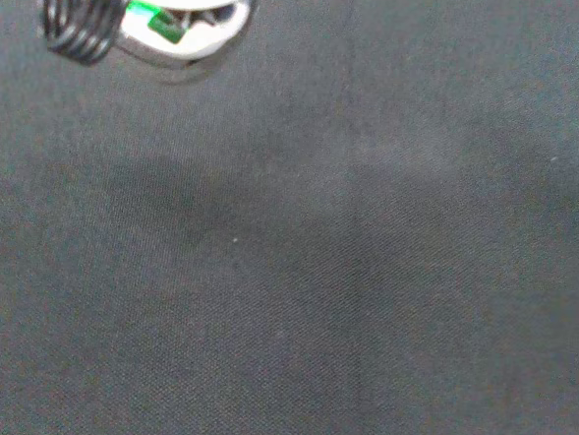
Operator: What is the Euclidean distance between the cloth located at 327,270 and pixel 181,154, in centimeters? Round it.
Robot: 6 cm
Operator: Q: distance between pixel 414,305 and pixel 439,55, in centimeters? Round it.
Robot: 10 cm
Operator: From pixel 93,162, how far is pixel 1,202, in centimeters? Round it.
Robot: 3 cm
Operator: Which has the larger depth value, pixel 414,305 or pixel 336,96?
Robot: pixel 336,96
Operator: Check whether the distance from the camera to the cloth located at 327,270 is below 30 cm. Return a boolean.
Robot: true
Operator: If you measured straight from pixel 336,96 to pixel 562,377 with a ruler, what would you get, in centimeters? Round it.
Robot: 11 cm
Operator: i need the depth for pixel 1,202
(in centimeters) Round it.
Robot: 18 cm
